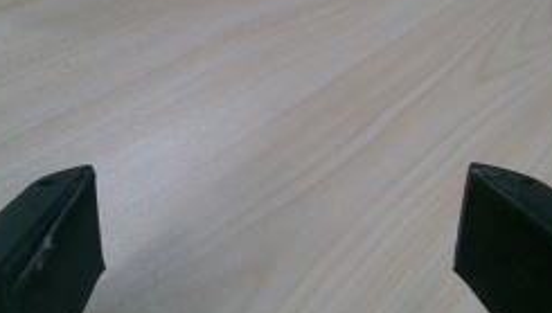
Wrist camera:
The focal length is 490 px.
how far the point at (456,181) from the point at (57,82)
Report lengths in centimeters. About 14.7 centimeters.
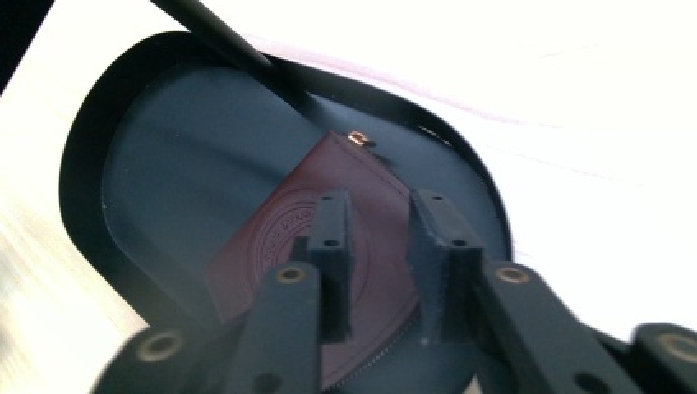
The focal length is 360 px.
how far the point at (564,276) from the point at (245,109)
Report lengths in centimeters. About 19.5 centimeters.
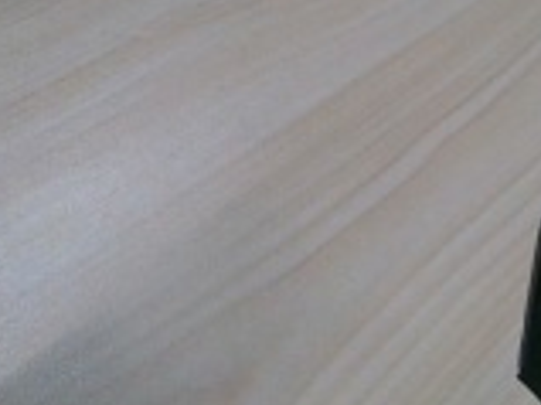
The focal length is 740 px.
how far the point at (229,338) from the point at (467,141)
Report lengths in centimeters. About 8.8 centimeters.
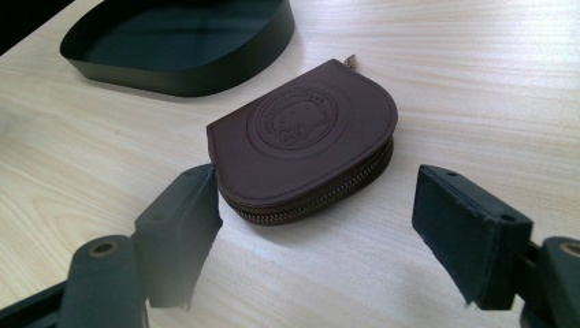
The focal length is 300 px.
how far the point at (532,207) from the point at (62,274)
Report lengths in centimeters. About 26.8 centimeters.
